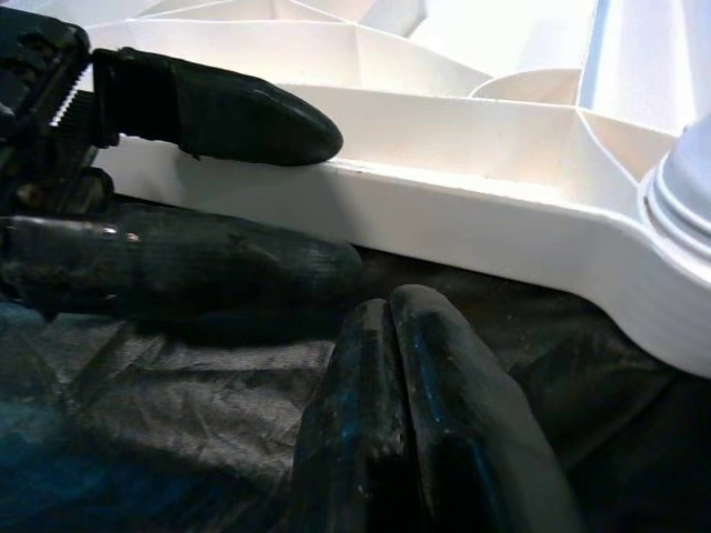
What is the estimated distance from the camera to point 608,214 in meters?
0.098

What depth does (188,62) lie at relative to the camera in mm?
119

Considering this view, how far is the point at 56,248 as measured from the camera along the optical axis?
0.080 metres

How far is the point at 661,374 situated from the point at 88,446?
5.90 inches

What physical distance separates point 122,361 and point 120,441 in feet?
0.082

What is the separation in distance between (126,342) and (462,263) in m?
0.107

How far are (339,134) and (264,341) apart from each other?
6.5cm

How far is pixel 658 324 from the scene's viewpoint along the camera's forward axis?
10.1 centimetres

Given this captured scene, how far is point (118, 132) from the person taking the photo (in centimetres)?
12.6

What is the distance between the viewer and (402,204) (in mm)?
124

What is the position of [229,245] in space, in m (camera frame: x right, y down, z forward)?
(-0.024, -0.003, 0.087)

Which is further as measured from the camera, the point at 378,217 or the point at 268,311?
the point at 378,217

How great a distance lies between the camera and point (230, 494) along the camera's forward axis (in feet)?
0.366

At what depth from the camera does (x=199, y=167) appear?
143 millimetres

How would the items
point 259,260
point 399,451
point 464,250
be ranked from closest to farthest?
point 399,451, point 259,260, point 464,250

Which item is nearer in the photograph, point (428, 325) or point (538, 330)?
point (428, 325)

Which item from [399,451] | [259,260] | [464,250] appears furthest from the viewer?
[464,250]

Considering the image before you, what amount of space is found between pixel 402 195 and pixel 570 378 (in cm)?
6.2

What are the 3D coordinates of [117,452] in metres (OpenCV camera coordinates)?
(-0.065, 0.052, 0.122)

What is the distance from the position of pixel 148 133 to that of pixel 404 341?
0.325 ft

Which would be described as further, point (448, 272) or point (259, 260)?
point (448, 272)

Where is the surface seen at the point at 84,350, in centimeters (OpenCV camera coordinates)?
(-8.5, 2.8, 14.1)

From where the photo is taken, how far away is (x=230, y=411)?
125 mm
